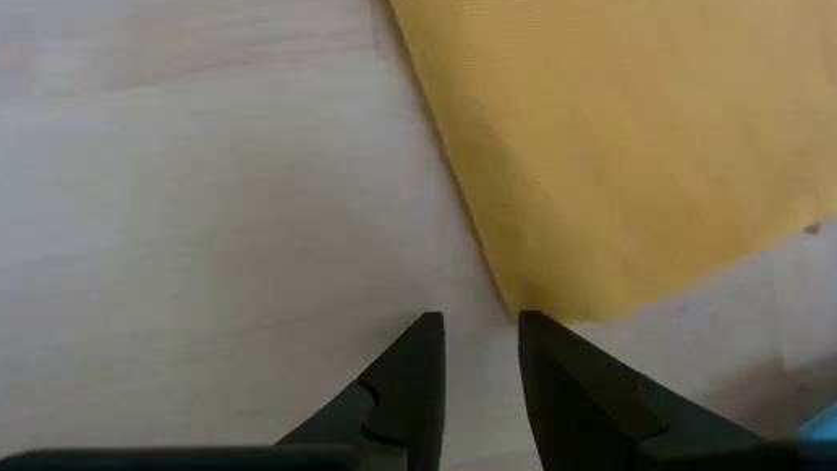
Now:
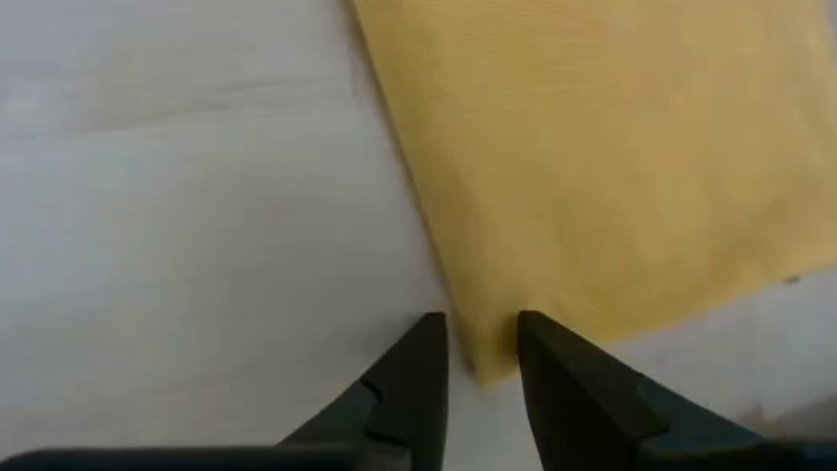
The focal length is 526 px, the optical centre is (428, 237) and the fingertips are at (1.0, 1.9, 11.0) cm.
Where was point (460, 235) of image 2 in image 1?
[491, 185]
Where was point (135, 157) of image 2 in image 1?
[160, 114]
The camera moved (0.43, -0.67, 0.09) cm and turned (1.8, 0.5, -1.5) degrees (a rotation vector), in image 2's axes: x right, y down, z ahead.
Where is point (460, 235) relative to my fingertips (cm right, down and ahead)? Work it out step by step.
Same point in image 1: (491, 185)
Lens distortion: small
With the camera's turn undone = (491, 185) rotated by (-1.8, -0.5, 1.5) degrees = (487, 203)
Parallax in y = 203 - 235 = -32 px
Pixels from centre = 203 - 237 = -34 px
Depth = (focal length * move down - pixels from centre * move ahead) / parallax = (526 * (-0.67) - (-34) * 0.09) / (-32) = (-352.42 - (-3.06)) / (-32) = -349.36 / (-32) = 10.9 cm
Right of the camera = (x - centre x) * depth / focal length = (460 - 428) * 10.9 / 526 = 0.7 cm
Down from the camera = (y - centre y) * depth / focal length = (235 - 237) * 10.9 / 526 = 0.0 cm
Offset = (right, down, depth) - fingertips = (0.7, 0.0, 10.9) - (1.0, 1.9, 11.0) = (-0.3, -1.9, -0.1) cm
Between the fingers? no
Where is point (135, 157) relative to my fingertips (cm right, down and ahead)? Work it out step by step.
Same point in image 1: (160, 114)
Lens distortion: small
With the camera's turn undone = (160, 114) rotated by (-1.8, -0.5, 1.5) degrees = (159, 124)
Parallax in y = 124 - 157 = -33 px
Pixels from centre = 124 - 237 = -113 px
Depth = (focal length * move down - pixels from centre * move ahead) / parallax = (526 * (-0.67) - (-113) * 0.09) / (-33) = (-352.42 - (-10.17)) / (-33) = -342.25 / (-33) = 10.4 cm
Right of the camera = (x - centre x) * depth / focal length = (135 - 428) * 10.4 / 526 = -5.8 cm
Down from the camera = (y - centre y) * depth / focal length = (157 - 237) * 10.4 / 526 = -1.6 cm
Offset = (right, down, depth) - fingertips = (-5.8, -1.6, 10.4) - (1.0, 1.9, 11.0) = (-6.8, -3.5, -0.6) cm
Between the fingers? no
